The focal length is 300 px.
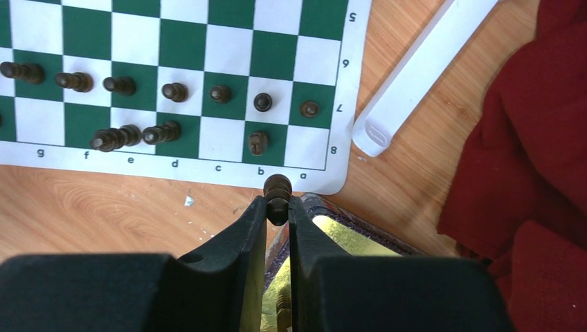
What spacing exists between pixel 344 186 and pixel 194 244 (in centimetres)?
14.8

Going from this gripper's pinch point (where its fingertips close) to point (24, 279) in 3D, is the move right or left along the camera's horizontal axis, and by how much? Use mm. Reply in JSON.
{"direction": "left", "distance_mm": 23}

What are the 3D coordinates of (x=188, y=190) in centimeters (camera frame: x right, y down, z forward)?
(-9.0, 2.3, 26.3)

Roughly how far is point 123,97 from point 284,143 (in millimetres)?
138

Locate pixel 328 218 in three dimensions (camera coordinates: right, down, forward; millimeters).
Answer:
(28, 40, 220)

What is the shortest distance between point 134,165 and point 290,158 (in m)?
0.134

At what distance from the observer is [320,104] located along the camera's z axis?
0.840ft

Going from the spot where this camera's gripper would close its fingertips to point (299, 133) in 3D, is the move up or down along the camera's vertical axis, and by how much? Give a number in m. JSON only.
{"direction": "up", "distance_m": 0.046}

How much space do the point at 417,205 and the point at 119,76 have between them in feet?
0.921

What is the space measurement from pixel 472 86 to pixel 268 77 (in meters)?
0.182

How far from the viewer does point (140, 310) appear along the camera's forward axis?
3.1 cm

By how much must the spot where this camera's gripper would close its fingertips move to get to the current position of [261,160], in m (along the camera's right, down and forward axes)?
(-0.020, -0.023, 0.112)

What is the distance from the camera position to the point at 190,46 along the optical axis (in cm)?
24.0

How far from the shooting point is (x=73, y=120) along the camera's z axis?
24.4cm

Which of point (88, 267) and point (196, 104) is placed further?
point (196, 104)

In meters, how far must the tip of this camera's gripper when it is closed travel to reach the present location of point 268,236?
0.137

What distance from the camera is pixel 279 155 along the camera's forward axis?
26.2cm

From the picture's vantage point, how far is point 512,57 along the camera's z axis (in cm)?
24.7

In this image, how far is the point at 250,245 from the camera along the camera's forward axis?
0.277 feet

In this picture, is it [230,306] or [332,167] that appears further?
[332,167]

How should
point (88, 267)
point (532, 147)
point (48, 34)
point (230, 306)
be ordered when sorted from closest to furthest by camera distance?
1. point (88, 267)
2. point (230, 306)
3. point (532, 147)
4. point (48, 34)

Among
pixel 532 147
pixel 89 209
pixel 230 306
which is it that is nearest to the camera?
pixel 230 306

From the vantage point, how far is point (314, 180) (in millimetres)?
268

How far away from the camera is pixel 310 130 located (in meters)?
0.260

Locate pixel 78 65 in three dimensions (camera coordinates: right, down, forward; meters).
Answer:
(-0.170, -0.079, 0.237)

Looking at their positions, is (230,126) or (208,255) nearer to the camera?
(208,255)

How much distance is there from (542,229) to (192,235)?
25.7cm
